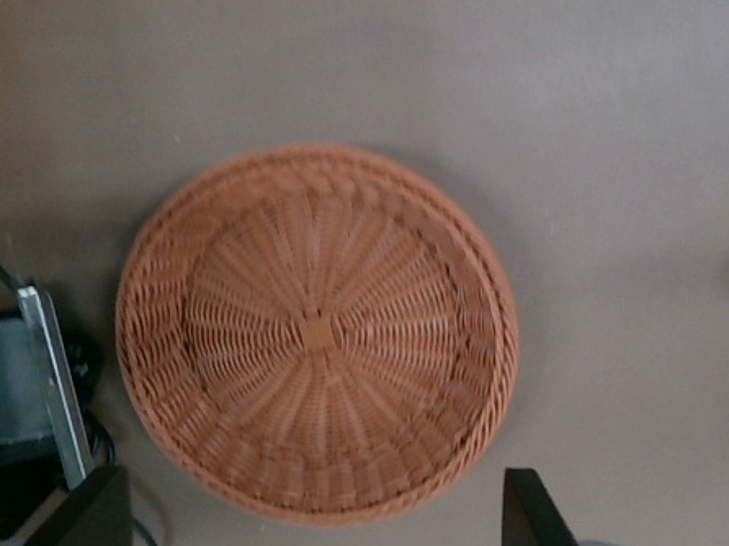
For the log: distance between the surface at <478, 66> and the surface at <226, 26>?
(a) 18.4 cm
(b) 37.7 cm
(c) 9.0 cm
a
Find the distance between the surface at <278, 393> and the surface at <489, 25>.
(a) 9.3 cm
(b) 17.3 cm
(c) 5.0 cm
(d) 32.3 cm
d
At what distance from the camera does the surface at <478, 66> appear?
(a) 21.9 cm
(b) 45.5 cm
b
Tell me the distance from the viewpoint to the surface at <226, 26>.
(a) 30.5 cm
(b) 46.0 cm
b
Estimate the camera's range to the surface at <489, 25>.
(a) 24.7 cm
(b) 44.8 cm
b
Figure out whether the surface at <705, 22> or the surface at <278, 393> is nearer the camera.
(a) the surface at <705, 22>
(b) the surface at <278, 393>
a
